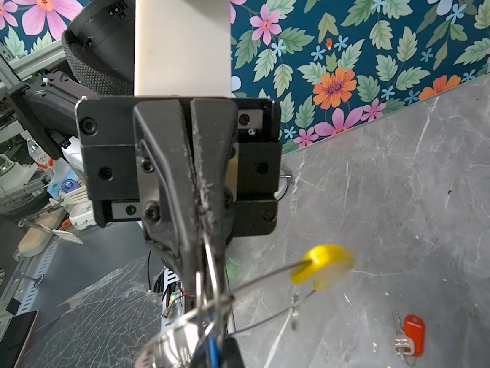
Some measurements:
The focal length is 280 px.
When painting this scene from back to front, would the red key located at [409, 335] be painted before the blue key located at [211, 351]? Yes.
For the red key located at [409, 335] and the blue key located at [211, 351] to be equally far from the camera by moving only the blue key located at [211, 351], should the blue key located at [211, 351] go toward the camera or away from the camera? Away from the camera.
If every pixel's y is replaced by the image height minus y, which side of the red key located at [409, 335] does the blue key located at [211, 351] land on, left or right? Left.
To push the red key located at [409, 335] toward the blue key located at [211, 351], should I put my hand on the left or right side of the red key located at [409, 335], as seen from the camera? Right.
